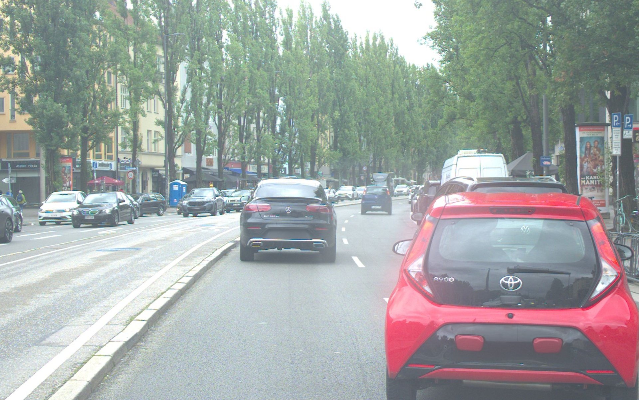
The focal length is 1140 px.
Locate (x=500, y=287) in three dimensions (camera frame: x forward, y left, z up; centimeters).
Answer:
(702, -113, -56)

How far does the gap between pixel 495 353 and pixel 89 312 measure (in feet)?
22.1

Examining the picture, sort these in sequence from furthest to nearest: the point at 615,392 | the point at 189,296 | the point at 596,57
the point at 596,57 → the point at 189,296 → the point at 615,392

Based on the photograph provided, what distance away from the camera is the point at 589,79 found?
30.0 meters

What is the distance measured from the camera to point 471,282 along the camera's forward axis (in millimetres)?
7052

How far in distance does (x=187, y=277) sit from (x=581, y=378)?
10.8 m

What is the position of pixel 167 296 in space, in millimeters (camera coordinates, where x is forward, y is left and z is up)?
(14270, 1881, -1246)

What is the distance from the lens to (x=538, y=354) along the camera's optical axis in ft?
22.9

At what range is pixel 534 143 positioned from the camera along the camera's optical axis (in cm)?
5978

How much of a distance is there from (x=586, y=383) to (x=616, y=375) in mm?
213

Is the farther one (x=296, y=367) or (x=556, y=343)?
(x=296, y=367)

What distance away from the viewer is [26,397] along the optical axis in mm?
7519

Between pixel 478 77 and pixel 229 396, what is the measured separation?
43.8m

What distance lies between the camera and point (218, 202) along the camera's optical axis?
208 ft

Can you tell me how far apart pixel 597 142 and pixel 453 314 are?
4201cm

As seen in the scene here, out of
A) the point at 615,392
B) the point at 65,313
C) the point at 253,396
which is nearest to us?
the point at 615,392

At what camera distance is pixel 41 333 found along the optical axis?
10.9 m

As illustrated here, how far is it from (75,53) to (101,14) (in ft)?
18.1

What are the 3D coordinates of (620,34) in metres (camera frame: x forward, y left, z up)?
(30.49, -8.10, 4.28)

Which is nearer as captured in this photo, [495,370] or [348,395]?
[495,370]

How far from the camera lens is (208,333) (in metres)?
11.5

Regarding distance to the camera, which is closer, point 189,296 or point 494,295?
point 494,295

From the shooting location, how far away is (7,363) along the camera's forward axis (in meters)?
9.11
